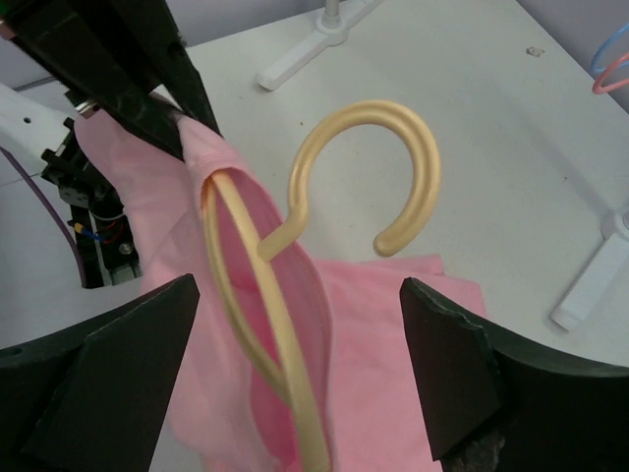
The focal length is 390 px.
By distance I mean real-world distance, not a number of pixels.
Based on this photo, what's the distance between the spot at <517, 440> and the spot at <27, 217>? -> ~68.5 cm
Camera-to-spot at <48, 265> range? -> ~53.3 cm
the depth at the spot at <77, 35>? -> ~16.3 cm
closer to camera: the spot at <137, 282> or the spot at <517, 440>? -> The spot at <517, 440>
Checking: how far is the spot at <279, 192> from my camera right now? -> ~57.0 cm
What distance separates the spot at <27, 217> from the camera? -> ~56.6 cm
